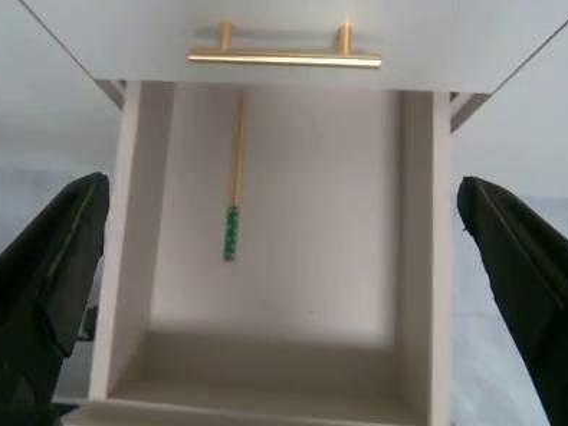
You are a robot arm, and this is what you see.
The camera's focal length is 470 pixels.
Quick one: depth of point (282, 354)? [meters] 0.572 m
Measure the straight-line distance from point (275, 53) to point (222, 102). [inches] 10.8 in
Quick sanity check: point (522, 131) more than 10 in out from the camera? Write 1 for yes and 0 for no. 1
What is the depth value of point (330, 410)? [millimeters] 486 mm
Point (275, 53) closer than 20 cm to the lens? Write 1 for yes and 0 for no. 0
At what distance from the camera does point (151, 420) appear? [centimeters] 43.6 cm
